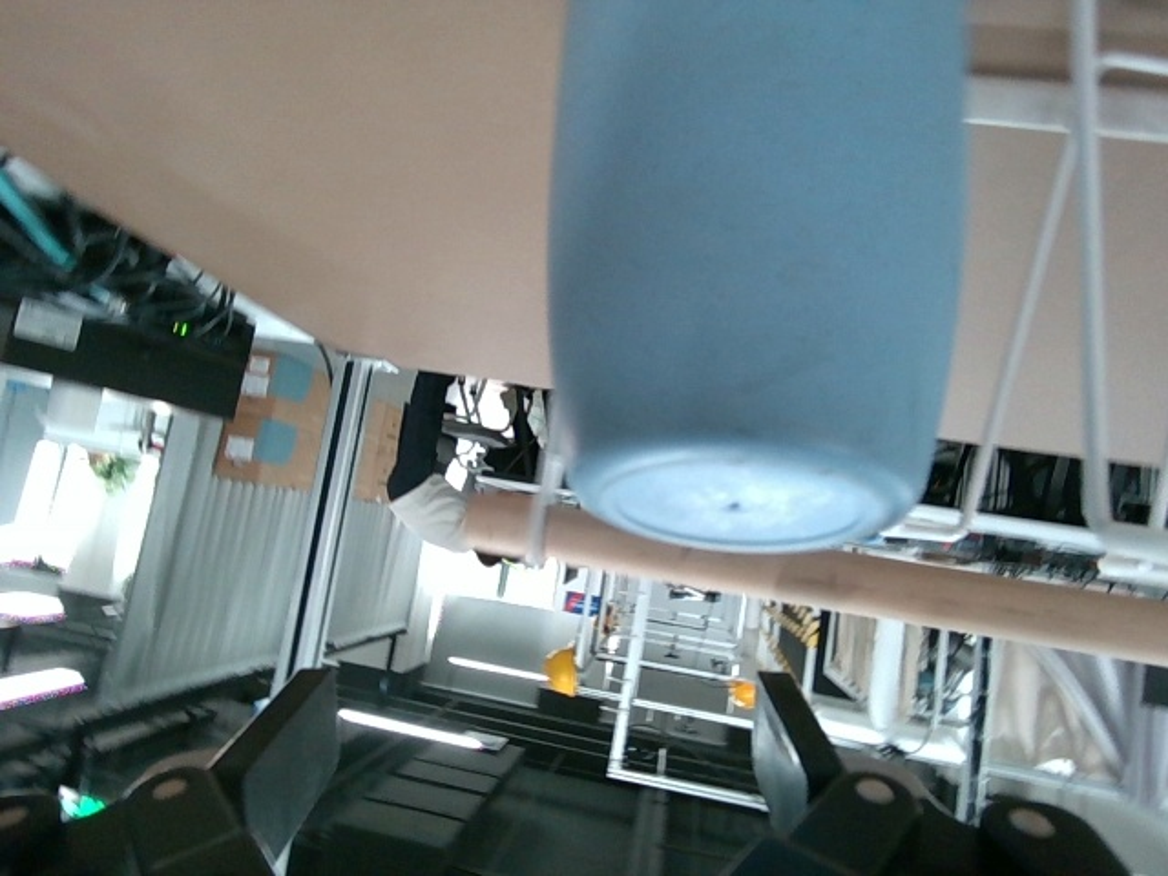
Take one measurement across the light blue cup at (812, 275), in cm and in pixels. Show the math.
True span ≈ 7.0 cm
Opposite edges: (550, 275), (960, 275)
Apparent span = 960 - 550 = 410 px
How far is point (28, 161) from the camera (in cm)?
43.7
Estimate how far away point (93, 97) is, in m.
0.346
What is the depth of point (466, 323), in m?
0.648
